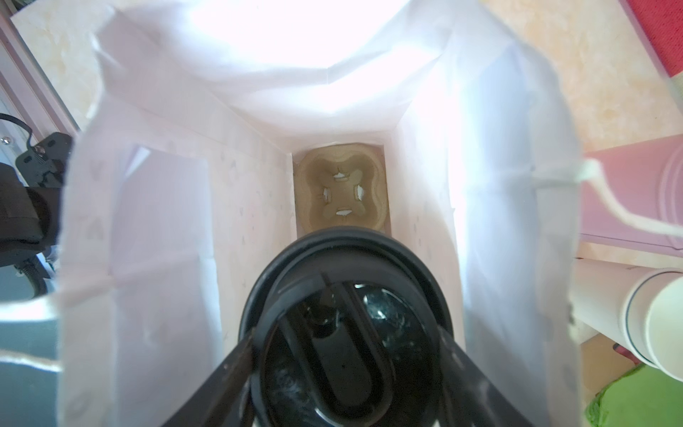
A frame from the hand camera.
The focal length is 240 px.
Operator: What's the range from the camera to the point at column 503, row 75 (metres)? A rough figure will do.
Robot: 0.07
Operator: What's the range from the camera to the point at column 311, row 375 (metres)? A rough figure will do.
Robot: 0.08
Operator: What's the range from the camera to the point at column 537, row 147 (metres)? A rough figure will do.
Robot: 0.07
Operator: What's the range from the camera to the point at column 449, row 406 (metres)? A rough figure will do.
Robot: 0.07
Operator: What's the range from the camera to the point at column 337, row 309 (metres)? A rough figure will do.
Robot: 0.08
